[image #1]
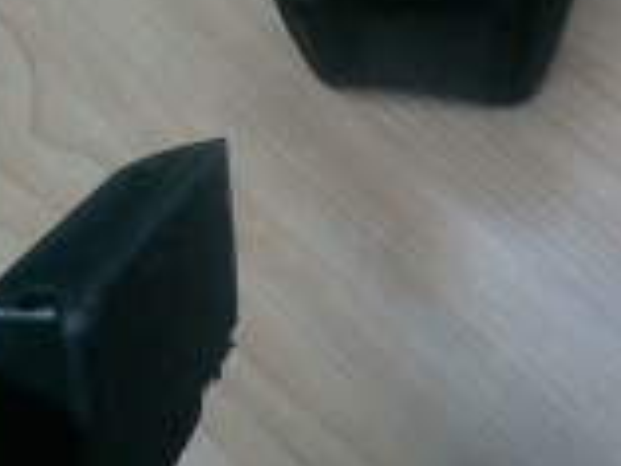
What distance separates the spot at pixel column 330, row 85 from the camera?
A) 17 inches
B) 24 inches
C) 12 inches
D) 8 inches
D
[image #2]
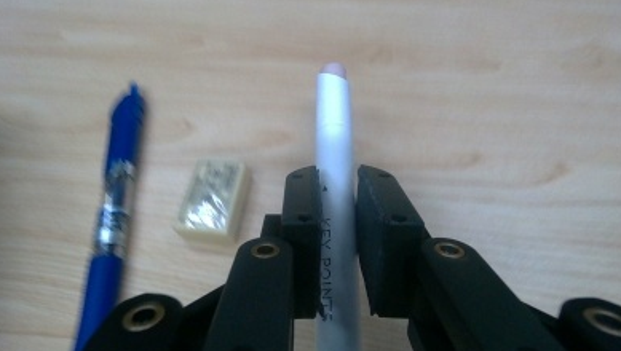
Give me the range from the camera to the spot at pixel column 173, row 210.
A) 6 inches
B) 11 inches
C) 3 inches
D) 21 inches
A
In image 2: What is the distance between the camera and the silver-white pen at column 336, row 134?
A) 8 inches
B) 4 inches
B
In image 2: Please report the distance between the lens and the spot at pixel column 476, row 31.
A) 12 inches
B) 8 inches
B
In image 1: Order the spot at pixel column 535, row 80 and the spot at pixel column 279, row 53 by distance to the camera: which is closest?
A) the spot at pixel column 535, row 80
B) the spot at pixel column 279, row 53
A
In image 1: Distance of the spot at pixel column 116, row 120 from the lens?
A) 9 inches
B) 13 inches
A
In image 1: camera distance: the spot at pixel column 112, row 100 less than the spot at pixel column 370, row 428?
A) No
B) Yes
A
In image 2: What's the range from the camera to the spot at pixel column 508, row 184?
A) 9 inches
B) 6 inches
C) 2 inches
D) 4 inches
B
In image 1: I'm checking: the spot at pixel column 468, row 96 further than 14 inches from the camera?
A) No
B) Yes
A
